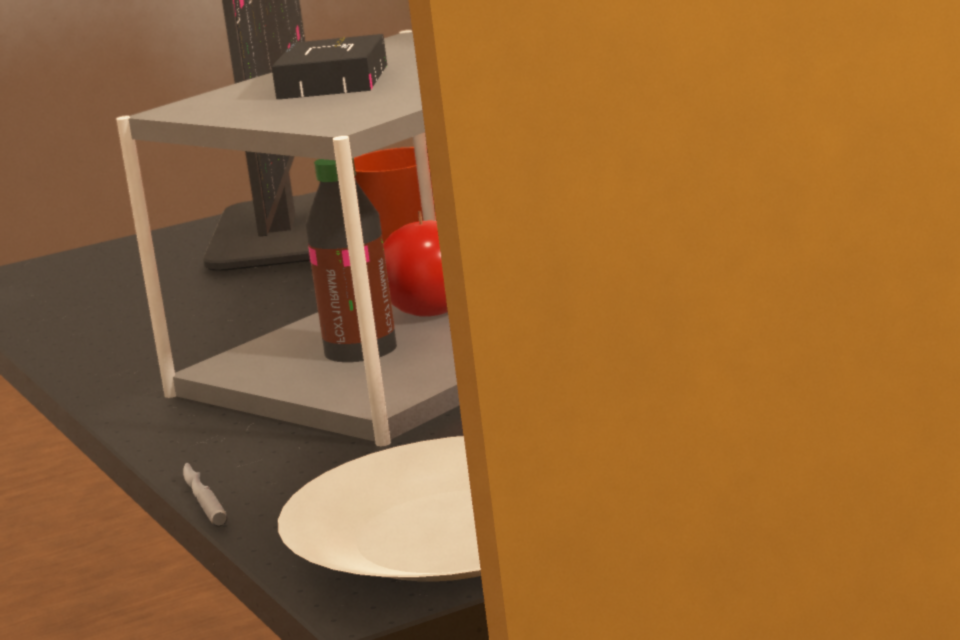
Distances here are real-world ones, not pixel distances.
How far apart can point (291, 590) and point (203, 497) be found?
0.15 meters

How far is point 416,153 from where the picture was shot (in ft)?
5.80

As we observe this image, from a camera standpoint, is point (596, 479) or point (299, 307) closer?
point (596, 479)

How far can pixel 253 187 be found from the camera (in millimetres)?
1722

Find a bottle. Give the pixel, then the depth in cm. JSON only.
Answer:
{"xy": [339, 273], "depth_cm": 154.9}

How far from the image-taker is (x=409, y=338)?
161.1 cm

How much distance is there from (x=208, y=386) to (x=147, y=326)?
23.4cm

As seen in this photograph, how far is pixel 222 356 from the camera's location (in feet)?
5.32

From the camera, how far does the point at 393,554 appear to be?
1255 mm

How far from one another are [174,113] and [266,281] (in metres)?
0.36

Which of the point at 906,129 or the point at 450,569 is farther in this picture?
the point at 450,569

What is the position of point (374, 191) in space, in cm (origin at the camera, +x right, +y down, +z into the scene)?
(-9.2, -11.2, 179.1)

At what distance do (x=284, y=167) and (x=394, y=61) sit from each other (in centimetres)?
31.6

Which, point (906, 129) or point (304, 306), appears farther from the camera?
point (304, 306)

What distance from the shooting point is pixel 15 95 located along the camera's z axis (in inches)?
187.75

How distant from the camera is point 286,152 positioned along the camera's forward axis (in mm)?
1419

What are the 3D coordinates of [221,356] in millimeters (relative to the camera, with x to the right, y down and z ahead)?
(-204, 29, 1622)

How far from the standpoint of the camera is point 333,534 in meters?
1.28
